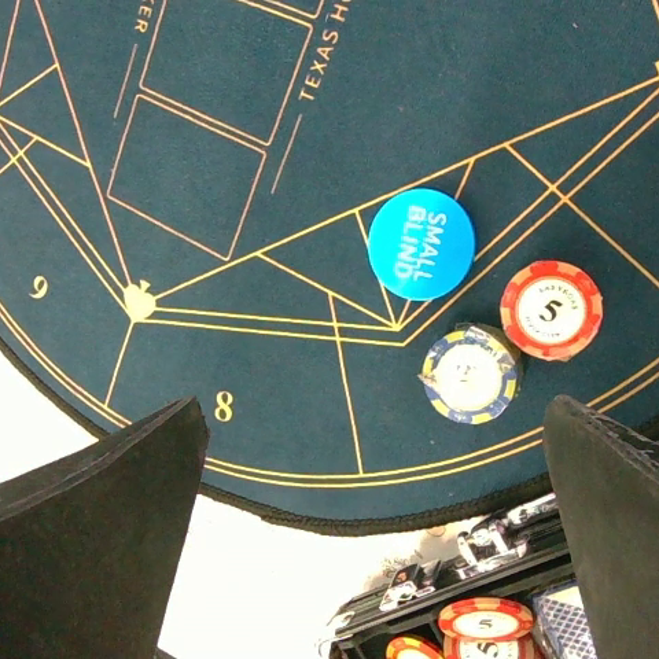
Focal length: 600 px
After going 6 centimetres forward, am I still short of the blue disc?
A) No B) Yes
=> B
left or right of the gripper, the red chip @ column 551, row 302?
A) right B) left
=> A
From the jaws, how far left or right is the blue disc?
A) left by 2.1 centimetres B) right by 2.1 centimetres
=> B
